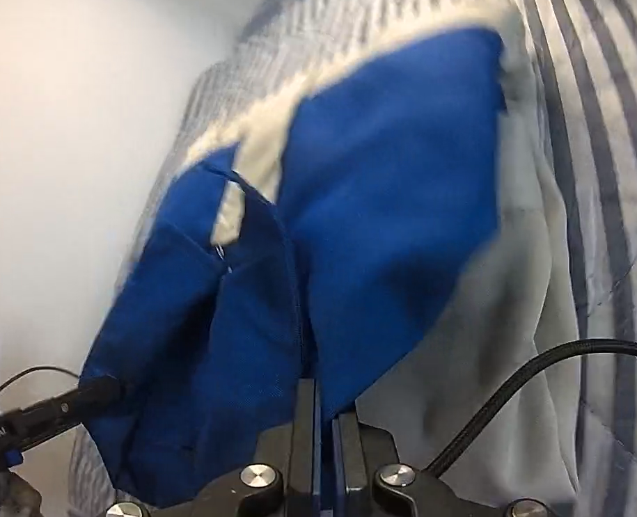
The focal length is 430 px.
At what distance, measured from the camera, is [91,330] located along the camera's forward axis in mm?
506

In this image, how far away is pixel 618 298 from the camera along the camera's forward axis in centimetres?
13.7

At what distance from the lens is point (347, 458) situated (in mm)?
86

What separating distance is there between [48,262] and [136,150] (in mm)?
208

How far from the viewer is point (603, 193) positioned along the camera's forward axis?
155 millimetres

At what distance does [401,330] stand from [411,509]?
0.212 ft

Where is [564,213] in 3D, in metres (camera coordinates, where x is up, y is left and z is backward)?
(0.020, -0.109, -0.166)

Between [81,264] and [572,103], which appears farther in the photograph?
[81,264]

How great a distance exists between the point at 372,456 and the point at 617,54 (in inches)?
9.13

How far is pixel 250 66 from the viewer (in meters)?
0.589

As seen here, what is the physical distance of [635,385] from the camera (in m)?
0.121

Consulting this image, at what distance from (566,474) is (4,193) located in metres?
0.602

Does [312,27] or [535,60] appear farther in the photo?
[312,27]

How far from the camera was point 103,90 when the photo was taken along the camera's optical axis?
0.537 m

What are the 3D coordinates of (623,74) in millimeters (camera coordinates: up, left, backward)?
(96, -158, -165)

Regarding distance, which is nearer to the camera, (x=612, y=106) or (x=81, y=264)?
(x=612, y=106)

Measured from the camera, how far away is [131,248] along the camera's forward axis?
561 mm
